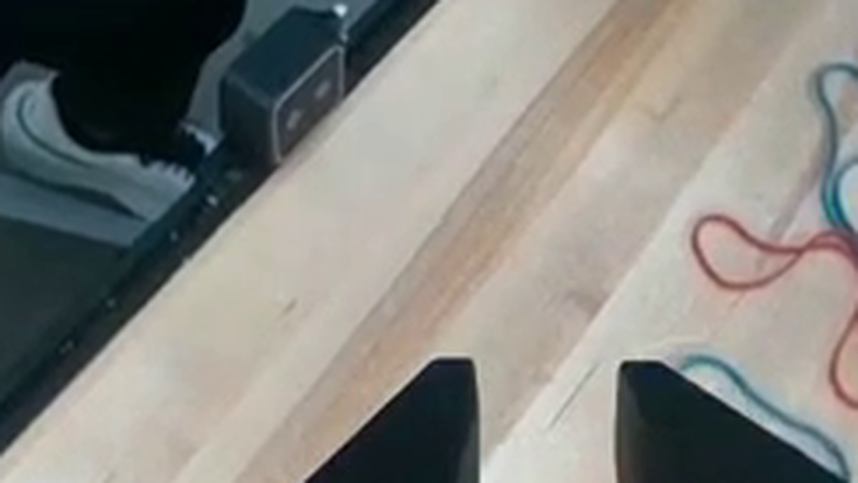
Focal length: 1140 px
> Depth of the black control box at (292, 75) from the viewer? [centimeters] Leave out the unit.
43.2
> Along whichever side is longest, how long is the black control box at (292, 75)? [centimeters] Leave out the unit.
6.3
